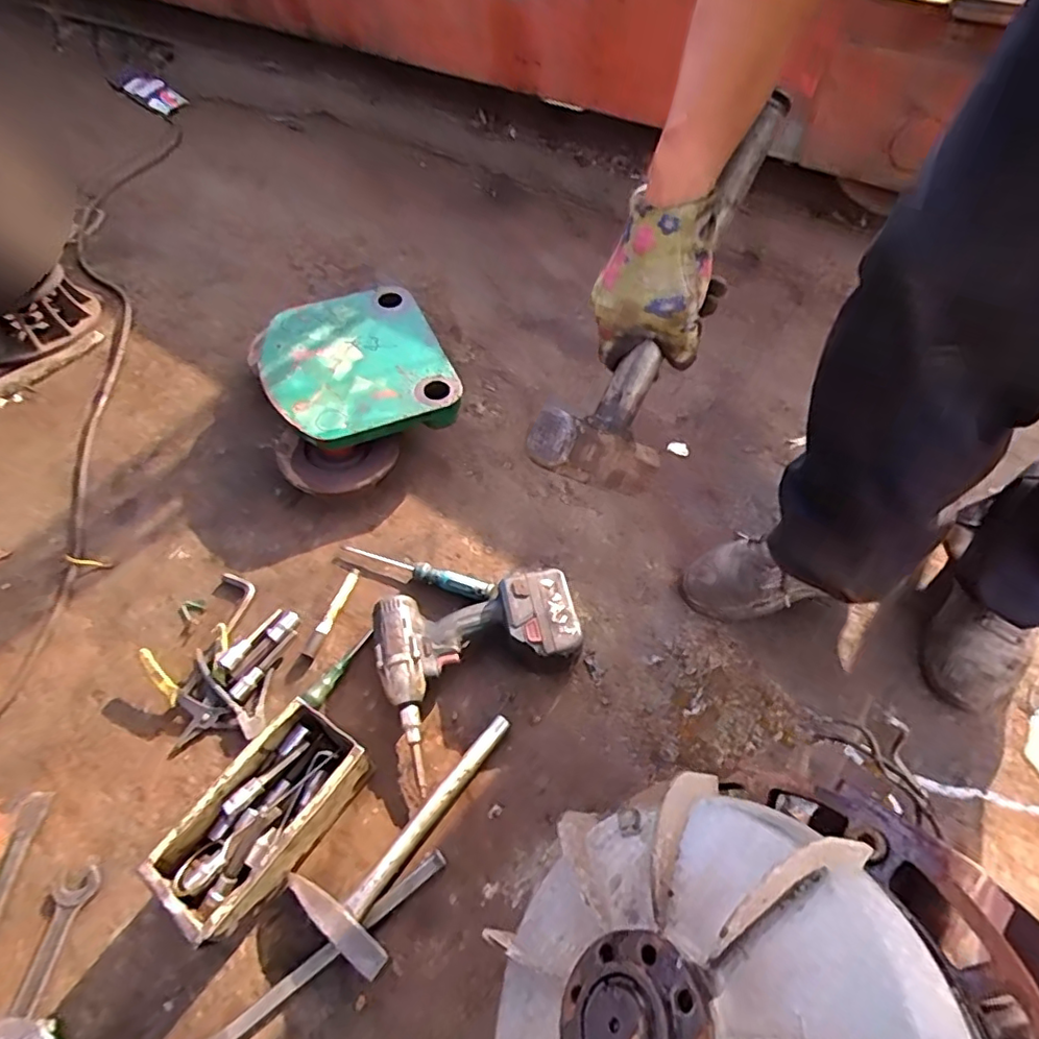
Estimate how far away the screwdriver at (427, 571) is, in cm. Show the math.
Edges: (342, 550), (494, 595)
Physical span across the view ≈ 21.8 cm
Apparent span = √((494 − 342)² + (595 − 550)²) = 159 px
Focal length ≈ 610 px
Distance = focal length × physical span / apparent span = 610 × 21.8 / 159 = 83.6 cm
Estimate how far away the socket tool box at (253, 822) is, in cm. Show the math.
Edges: (341, 729), (172, 920)
Physical span across the view ≈ 27.0 cm
Apparent span = √((341 − 172)² + (920 − 729)²) = 255 px
Distance = focal length × physical span / apparent span = 610 × 27.0 / 255 = 64.6 cm
